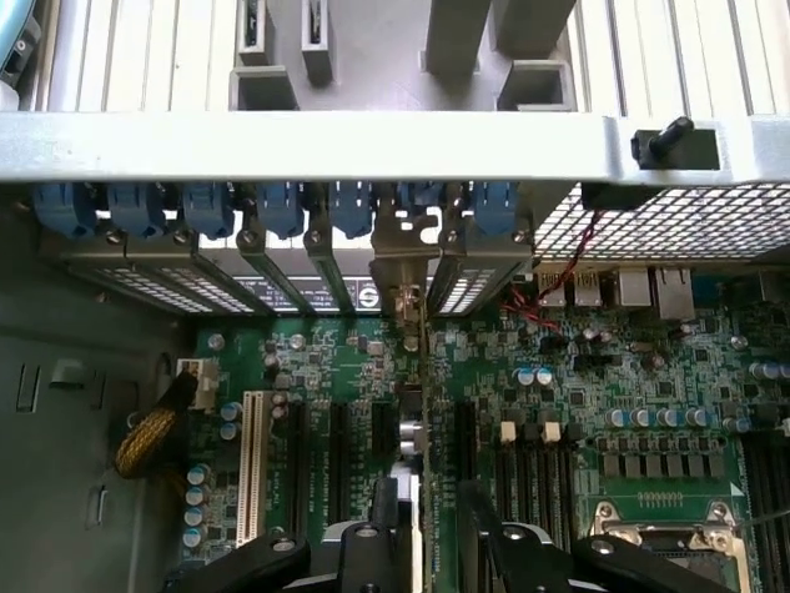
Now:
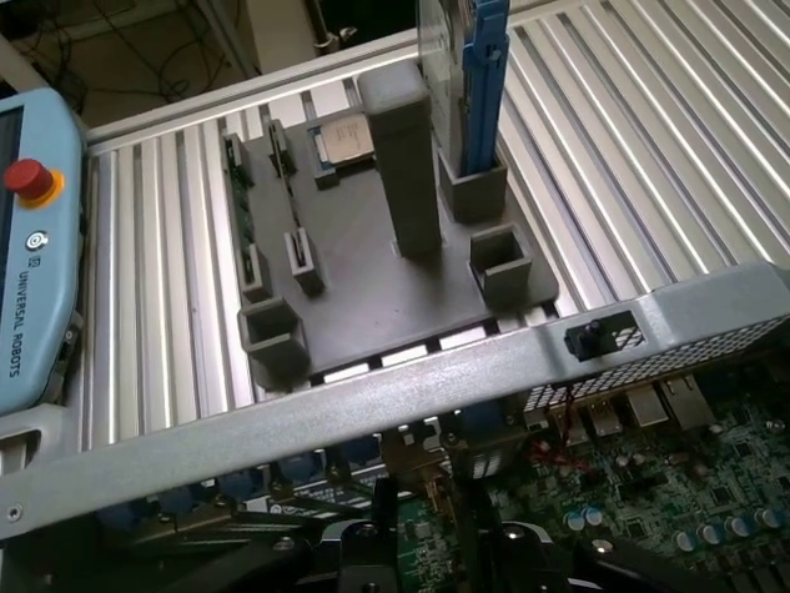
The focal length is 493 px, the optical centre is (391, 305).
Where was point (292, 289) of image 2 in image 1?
[295, 70]
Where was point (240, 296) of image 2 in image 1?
[235, 57]
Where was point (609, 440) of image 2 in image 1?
[581, 313]
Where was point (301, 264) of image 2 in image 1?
[314, 40]
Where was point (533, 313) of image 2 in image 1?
hidden
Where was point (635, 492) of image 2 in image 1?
[589, 366]
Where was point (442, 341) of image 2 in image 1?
hidden
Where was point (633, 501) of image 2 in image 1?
[583, 373]
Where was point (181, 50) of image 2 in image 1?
out of view
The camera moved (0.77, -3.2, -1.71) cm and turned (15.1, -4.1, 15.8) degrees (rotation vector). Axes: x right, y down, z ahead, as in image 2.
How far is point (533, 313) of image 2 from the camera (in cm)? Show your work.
In image 1: hidden, so can't triangulate
Estimated depth ≈ 31.8 cm
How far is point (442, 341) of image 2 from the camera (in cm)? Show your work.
In image 1: hidden, so can't triangulate
Estimated depth ≈ 31.7 cm
